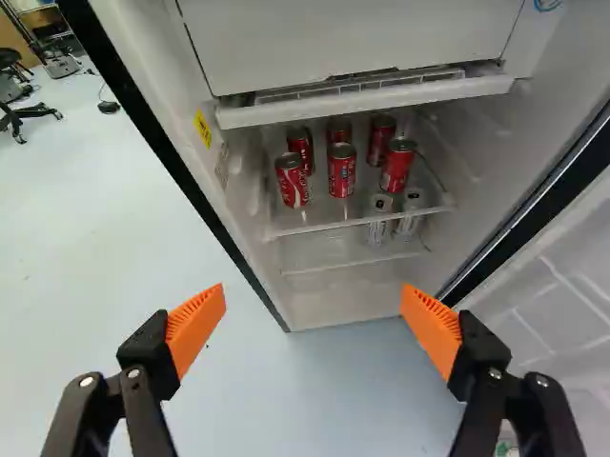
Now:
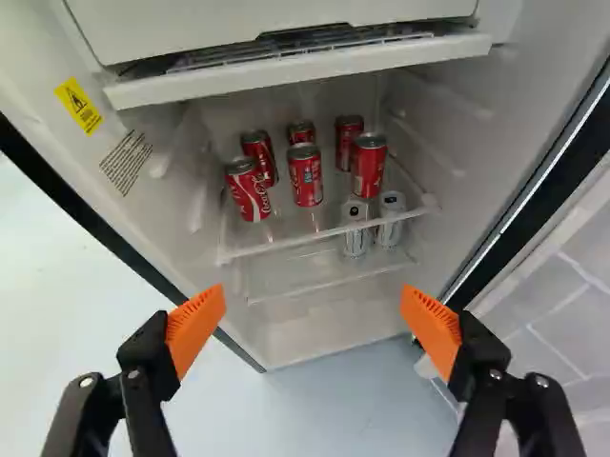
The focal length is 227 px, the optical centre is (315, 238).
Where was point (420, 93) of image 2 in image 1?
[451, 103]
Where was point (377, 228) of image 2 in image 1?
[398, 220]
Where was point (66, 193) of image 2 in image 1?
[193, 190]
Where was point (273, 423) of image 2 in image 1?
[295, 372]
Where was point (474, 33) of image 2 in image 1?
[498, 75]
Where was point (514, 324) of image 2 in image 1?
[502, 307]
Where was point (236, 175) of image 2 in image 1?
[286, 170]
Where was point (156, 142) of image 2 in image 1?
[234, 146]
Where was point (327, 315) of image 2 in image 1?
[345, 291]
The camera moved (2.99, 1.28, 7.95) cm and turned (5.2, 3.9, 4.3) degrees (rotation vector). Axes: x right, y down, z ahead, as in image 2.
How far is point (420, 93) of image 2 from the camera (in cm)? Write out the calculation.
Match in image 1: (451, 103)
Lens distortion: small
With the camera's turn undone = (451, 103) rotated by (-5.2, -3.9, -4.3) degrees = (416, 125)
Shift in y = 125 − 93 = 32 px
Pixels from centre = 125 − 238 = -113 px
Depth = (focal length × move down − pixels from centre × move ahead) ÷ shift = (227 × 1.28 − (-113) × 7.95) ÷ 32 = (290.56 − (-898.35)) ÷ 32 = 1188.91 ÷ 32 = 37.2 cm
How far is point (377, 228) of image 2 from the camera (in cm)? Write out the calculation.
Match in image 1: (398, 220)
Lens distortion: small
With the camera's turn undone = (398, 220) rotated by (-5.2, -3.9, -4.3) degrees = (380, 235)
Shift in y = 235 − 228 = 7 px, too small to triangulate
Depth by eye ≈ 49.2 cm
